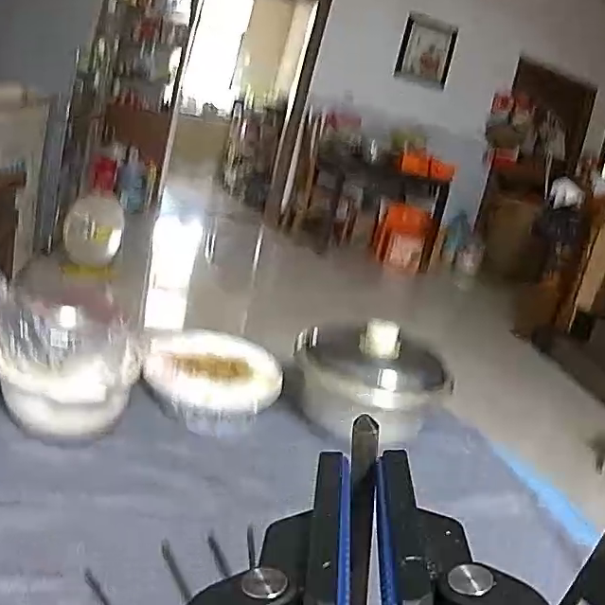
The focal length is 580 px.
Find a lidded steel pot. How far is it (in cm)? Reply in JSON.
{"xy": [372, 375], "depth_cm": 72.8}
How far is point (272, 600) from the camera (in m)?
0.080
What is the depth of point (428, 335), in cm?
318.9
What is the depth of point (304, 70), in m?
4.569
